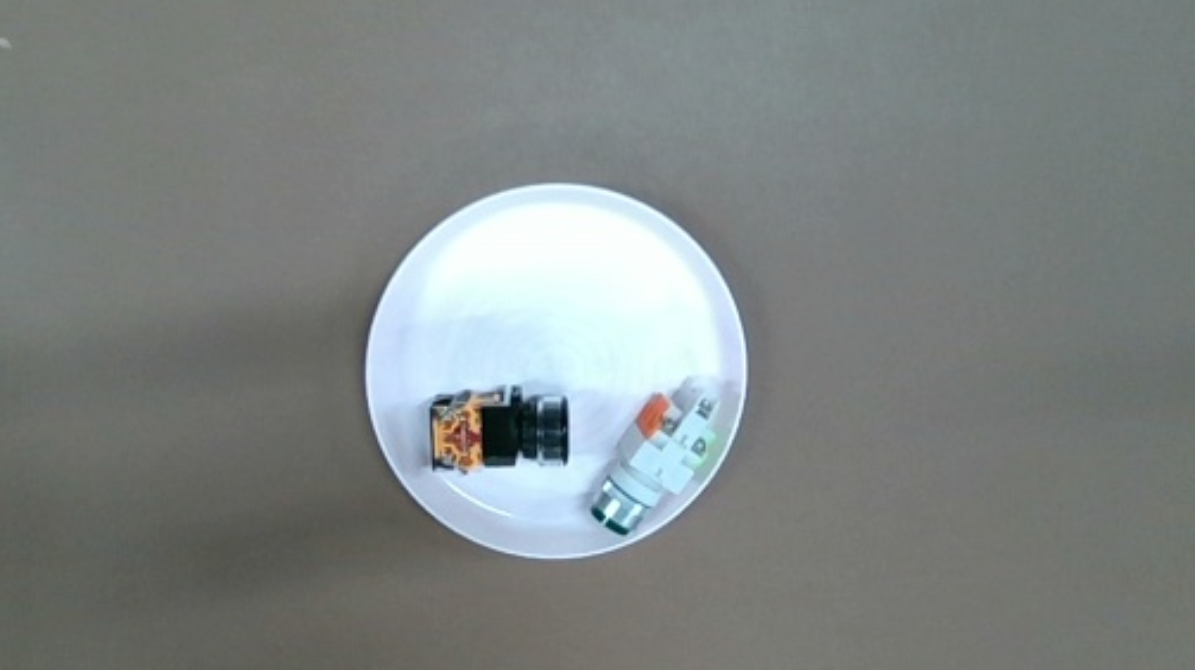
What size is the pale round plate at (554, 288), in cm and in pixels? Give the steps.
True span ~ 18.4 cm
Opposite edges: (367, 371), (744, 371)
Apparent span = 744 - 367 = 377 px
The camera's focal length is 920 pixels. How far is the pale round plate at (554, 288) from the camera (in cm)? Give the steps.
Depth = focal length * true span / apparent span = 920 * 18.4 / 377 = 44.9 cm
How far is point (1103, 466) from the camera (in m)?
0.48
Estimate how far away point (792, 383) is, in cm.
46.7
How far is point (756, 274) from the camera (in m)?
0.45
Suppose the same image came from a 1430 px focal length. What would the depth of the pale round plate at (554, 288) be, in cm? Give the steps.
Depth = focal length * true span / apparent span = 1430 * 18.4 / 377 = 69.8 cm
